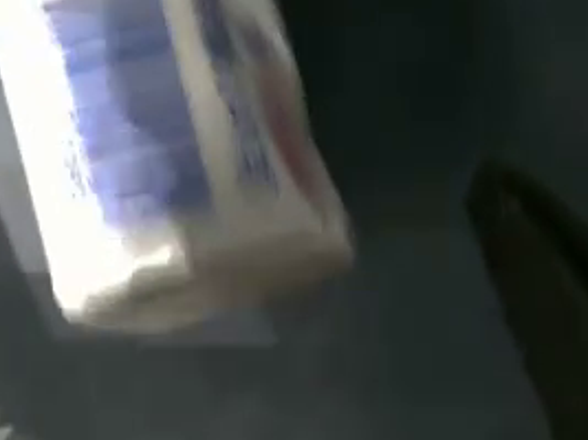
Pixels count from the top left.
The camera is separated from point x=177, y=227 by 99 mm.
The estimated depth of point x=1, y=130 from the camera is 145 mm.
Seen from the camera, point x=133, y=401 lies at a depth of 159 mm.
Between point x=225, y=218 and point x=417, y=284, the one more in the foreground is point x=225, y=218.
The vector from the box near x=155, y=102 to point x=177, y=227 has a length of 18 mm.
